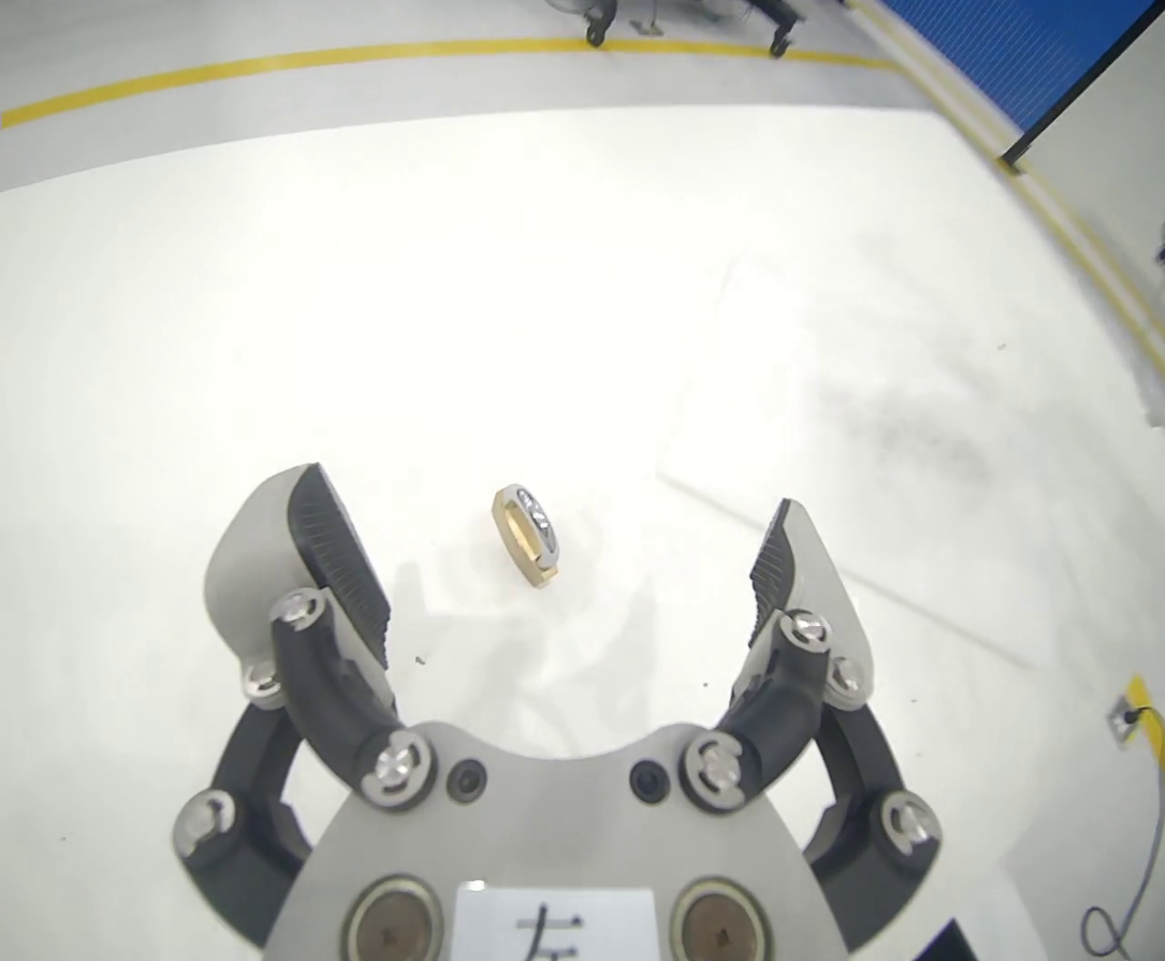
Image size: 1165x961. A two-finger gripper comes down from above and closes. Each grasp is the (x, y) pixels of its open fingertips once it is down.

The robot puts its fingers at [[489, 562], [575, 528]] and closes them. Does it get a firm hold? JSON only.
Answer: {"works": true}

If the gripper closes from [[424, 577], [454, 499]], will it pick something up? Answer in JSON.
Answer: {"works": false, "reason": "misses"}

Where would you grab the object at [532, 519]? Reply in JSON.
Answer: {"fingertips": [[500, 553], [555, 517]]}

